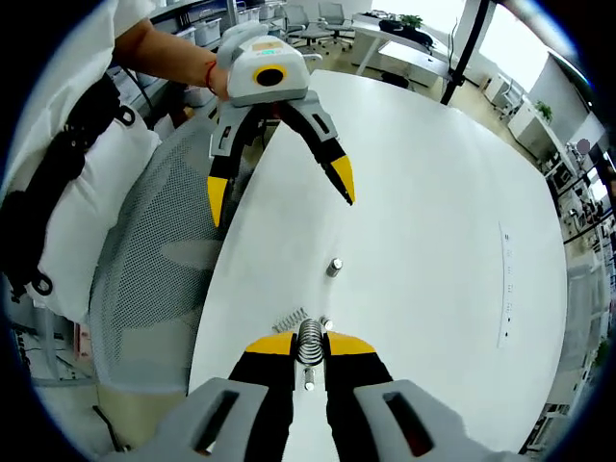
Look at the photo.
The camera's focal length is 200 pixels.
**Question:** Which has the larger depth value, the surface at x=224, y=104 or the surface at x=369, y=246?
a. the surface at x=369, y=246 b. the surface at x=224, y=104
**Answer:** a

**Question:** How much distance separates the camera from the surface at x=237, y=123?
a. 8.6cm b. 16.9cm
**Answer:** b

**Question:** Which object, the surface at x=413, y=103 or the surface at x=301, y=81, has more distance to the camera?
a. the surface at x=301, y=81 b. the surface at x=413, y=103
**Answer:** b

**Question:** Camera distance of the surface at x=249, y=334?
a. 26.3cm b. 52.8cm c. 18.6cm d. 37.3cm
**Answer:** a

**Question:** Camera distance of the surface at x=398, y=110?
a. 44.5cm b. 94.6cm
**Answer:** a

**Question:** How long would a straight line from the surface at x=249, y=334 to the surface at x=237, y=123 be?
a. 17.4cm b. 27.1cm
**Answer:** b

